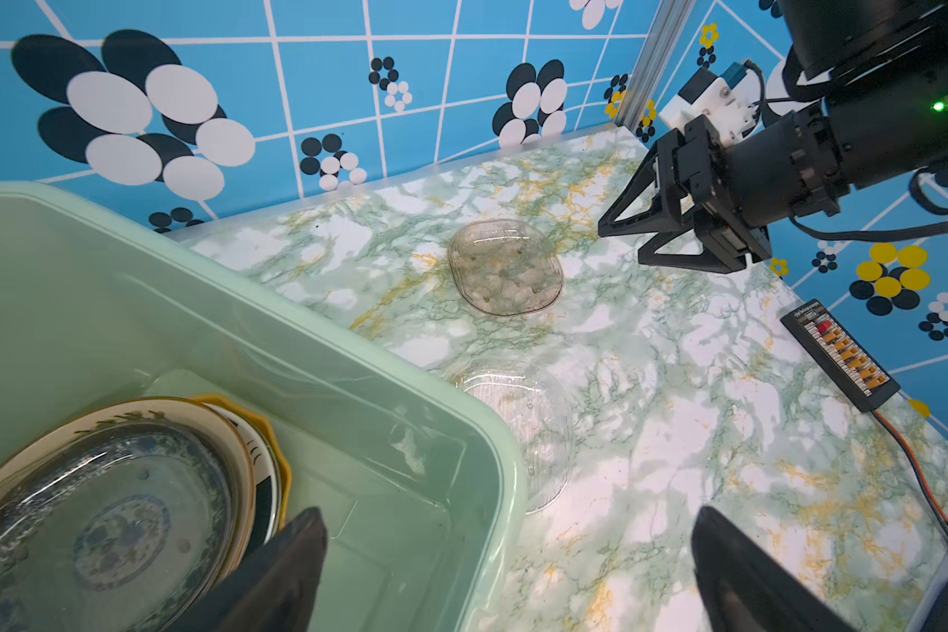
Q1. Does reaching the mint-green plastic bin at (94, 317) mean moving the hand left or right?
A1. left

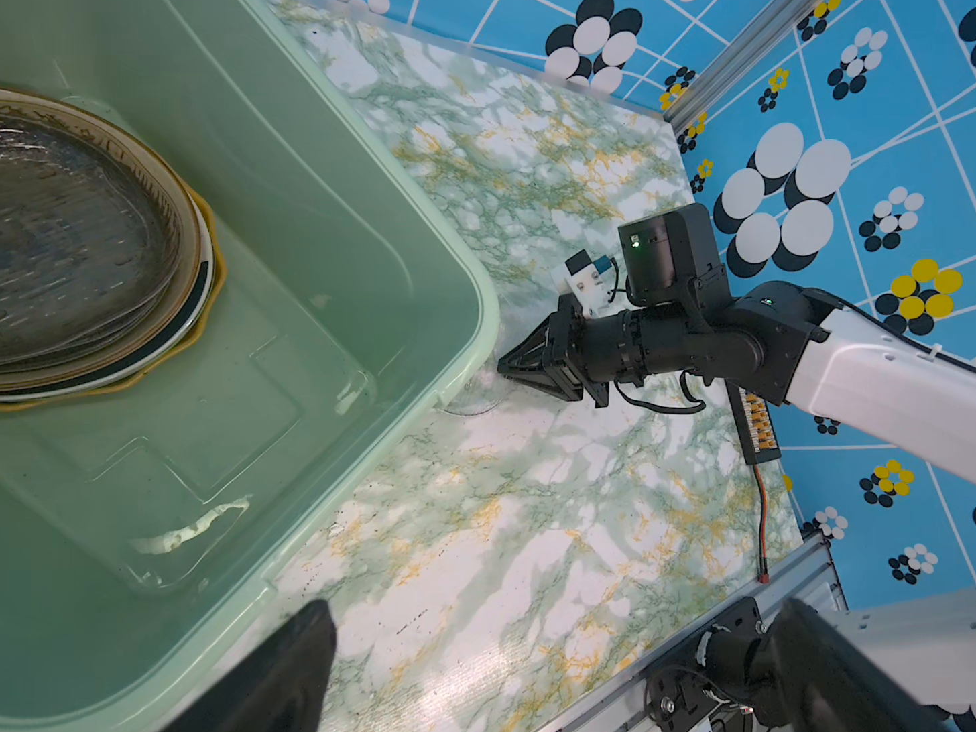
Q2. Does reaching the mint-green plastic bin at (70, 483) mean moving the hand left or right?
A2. left

